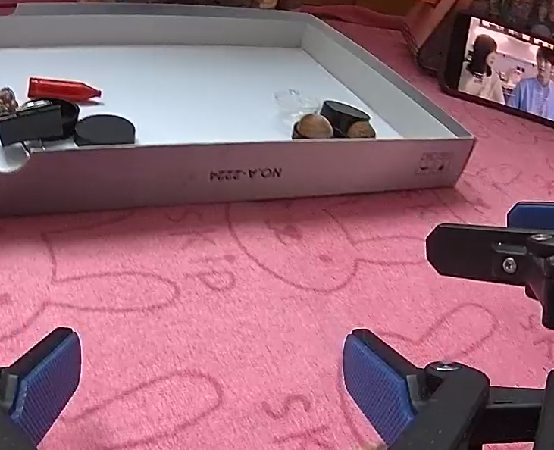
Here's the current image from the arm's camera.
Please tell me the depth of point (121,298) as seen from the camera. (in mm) 212
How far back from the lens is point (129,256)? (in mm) 232
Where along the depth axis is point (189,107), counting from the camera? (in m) 0.354
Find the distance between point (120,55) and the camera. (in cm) 40.3
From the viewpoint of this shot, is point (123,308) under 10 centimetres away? No
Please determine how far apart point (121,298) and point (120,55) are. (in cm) 25.4
